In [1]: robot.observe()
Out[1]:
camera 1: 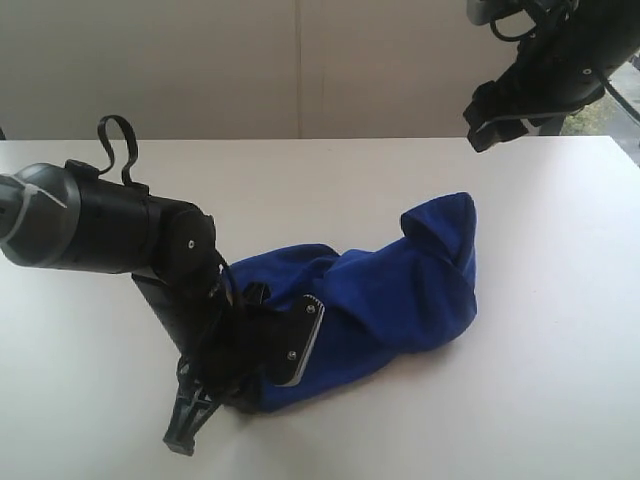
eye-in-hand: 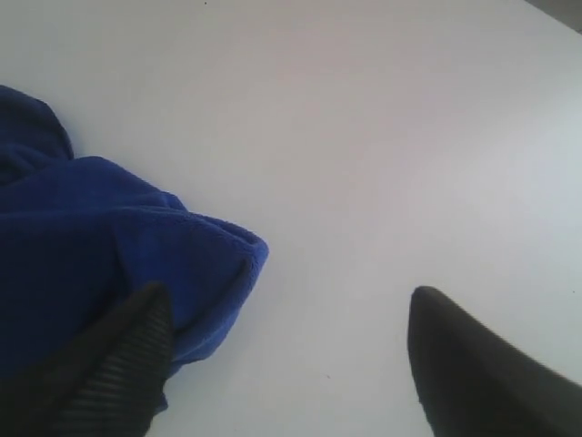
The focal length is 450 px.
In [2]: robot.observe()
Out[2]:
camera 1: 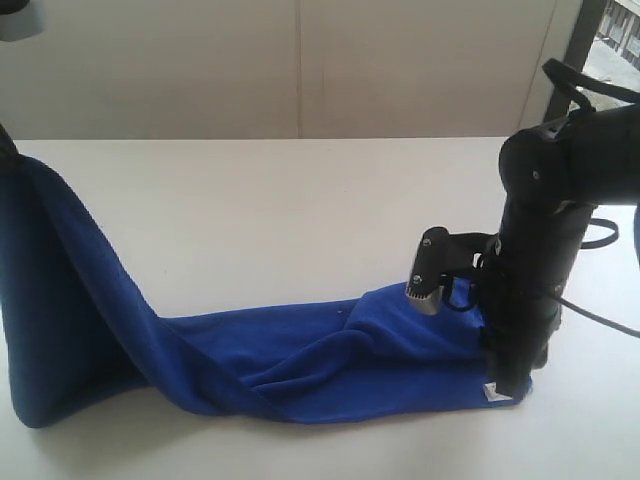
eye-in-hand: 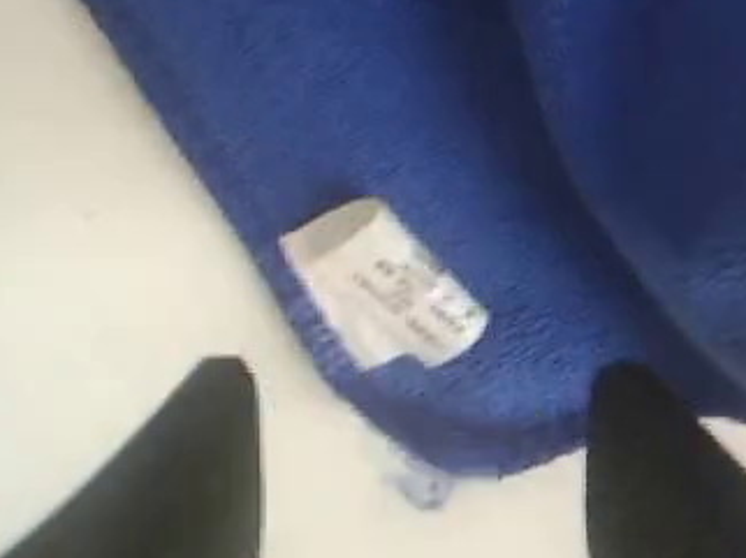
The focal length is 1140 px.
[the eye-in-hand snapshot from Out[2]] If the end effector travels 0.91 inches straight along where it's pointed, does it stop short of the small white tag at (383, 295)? Yes
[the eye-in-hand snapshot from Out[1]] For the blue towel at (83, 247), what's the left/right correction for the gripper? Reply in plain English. Roughly 5.1 inches left for the blue towel at (83, 247).
